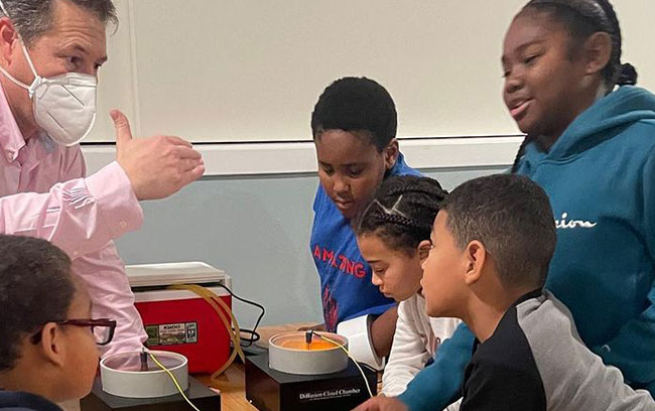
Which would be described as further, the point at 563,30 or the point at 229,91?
the point at 229,91

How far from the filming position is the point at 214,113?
7.75ft

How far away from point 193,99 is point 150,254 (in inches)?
17.6

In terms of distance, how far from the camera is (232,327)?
68.6 inches

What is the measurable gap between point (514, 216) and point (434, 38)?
1.43 meters

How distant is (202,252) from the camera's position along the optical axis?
2.38 metres

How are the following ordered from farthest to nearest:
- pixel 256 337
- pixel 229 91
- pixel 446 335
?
pixel 229 91, pixel 256 337, pixel 446 335

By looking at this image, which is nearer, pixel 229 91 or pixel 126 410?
pixel 126 410

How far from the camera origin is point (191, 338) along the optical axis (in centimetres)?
170

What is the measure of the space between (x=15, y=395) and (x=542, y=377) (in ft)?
2.21

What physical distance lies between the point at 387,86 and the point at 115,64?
802 millimetres

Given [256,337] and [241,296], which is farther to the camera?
[241,296]

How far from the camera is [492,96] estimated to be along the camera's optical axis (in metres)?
2.67

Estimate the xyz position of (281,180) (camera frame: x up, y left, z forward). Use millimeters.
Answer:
(71, 133, 2434)

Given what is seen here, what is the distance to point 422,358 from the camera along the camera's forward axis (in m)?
1.60

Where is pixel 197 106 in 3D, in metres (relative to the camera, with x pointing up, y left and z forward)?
(0.28, 0.36, 2.34)

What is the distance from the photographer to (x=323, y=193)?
2067mm

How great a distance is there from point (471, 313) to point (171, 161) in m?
0.54

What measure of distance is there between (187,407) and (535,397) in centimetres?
55

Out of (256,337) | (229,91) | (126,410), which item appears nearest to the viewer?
(126,410)

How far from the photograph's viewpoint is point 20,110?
147 cm

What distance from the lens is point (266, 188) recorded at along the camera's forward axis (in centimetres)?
243

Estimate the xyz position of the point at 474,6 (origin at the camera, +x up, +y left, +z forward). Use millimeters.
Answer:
(603, -444, 2602)
